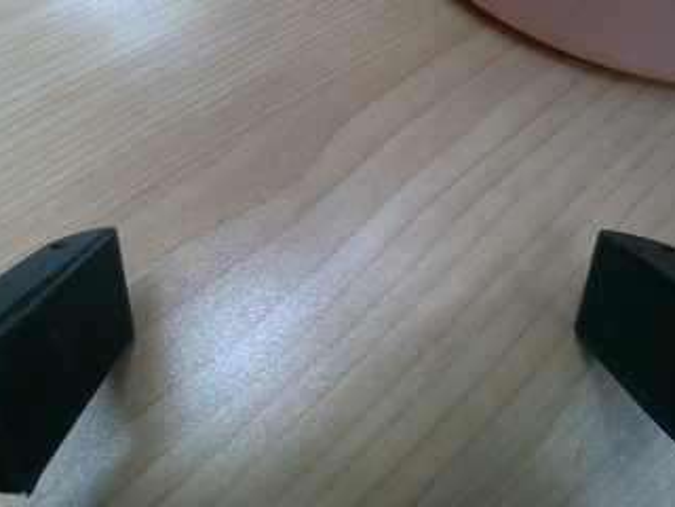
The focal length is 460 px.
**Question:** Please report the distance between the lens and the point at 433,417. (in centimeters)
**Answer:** 9.4 centimeters.

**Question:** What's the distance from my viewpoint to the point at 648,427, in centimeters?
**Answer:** 9.5 centimeters.

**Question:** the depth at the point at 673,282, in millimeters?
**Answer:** 67 millimeters.

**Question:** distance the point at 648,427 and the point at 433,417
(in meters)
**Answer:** 0.044 meters.

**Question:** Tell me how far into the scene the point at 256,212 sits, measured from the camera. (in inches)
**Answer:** 4.3 inches.

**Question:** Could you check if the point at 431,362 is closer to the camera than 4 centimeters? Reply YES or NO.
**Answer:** NO.

